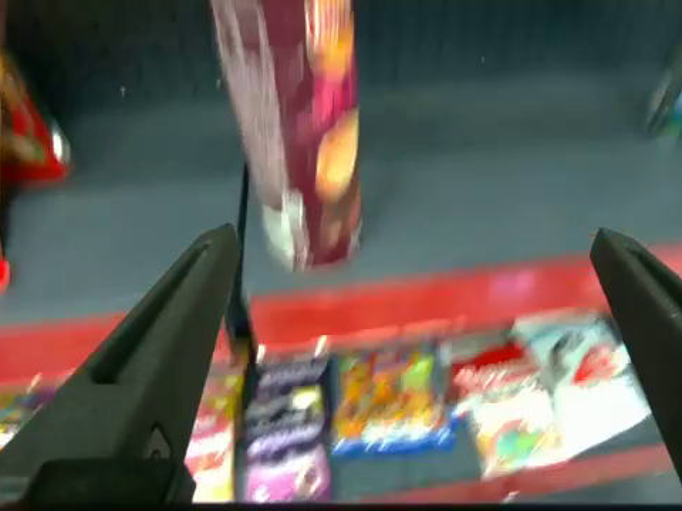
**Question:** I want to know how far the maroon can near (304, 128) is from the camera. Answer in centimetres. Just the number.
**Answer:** 24.5

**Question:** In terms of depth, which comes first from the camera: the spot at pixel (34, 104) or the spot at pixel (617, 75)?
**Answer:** spot at pixel (34, 104)

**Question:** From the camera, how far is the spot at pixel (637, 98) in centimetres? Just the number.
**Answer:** 47.7

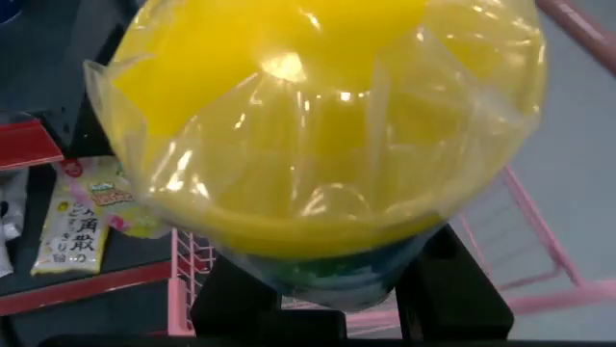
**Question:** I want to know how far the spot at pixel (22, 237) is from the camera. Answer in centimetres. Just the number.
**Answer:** 66.3

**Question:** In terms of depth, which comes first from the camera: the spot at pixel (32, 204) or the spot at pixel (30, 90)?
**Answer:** spot at pixel (30, 90)

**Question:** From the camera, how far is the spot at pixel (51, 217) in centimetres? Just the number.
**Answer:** 65.4

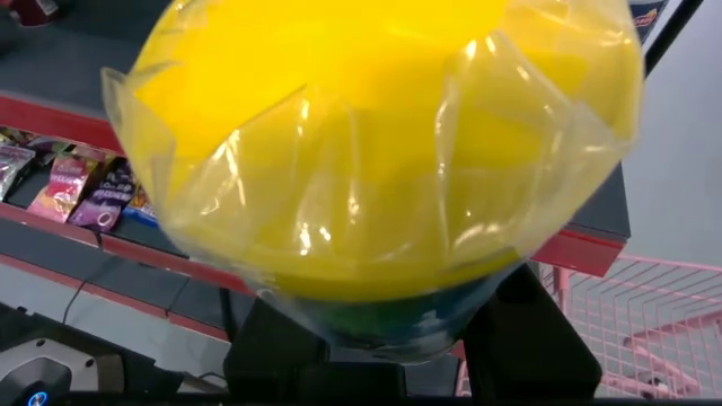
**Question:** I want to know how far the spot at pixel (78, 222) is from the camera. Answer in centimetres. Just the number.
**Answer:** 82.4

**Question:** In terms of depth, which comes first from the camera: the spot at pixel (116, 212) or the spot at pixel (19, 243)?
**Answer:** spot at pixel (116, 212)

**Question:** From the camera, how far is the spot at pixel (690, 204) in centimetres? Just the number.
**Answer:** 146.9

